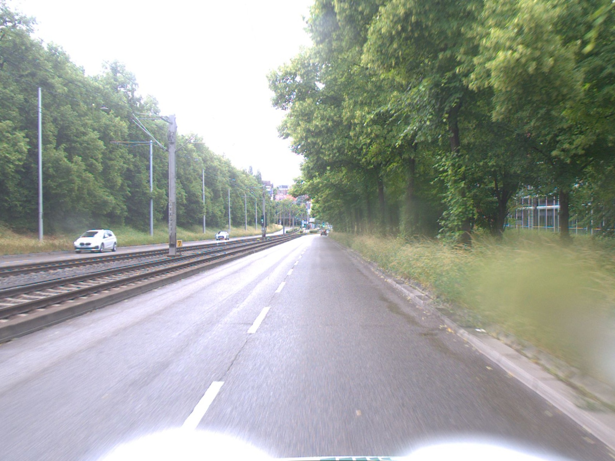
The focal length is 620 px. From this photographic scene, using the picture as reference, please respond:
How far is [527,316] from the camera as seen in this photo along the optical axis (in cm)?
740

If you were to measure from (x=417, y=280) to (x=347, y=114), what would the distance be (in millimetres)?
9670

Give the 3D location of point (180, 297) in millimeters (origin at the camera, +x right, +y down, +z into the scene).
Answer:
(-2811, 1423, 13919)

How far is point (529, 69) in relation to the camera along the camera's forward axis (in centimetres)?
1108

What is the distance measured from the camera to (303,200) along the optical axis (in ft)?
175

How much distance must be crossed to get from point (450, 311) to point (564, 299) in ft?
11.0

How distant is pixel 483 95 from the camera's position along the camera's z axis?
14250 millimetres

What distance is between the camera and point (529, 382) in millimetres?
6232

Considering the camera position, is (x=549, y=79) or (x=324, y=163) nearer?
(x=549, y=79)

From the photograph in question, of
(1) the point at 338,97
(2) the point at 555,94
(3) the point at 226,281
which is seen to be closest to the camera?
(2) the point at 555,94

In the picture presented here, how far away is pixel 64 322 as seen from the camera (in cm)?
1019

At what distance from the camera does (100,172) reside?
2114 inches

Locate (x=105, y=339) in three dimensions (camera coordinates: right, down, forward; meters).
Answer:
(-2.75, 1.42, 8.61)

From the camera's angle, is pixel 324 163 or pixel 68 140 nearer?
pixel 324 163

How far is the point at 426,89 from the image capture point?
557 inches

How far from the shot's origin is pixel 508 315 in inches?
309

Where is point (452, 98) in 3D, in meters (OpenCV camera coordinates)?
(3.33, -2.91, 14.14)

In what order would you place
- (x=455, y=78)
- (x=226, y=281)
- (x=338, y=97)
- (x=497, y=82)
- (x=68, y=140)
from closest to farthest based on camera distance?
(x=497, y=82), (x=455, y=78), (x=226, y=281), (x=338, y=97), (x=68, y=140)

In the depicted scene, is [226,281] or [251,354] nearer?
[251,354]

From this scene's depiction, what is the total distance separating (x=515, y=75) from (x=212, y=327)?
689 centimetres

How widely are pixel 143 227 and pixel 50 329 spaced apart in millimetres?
65335

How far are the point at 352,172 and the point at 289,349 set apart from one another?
31.1 meters

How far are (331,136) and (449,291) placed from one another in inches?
556
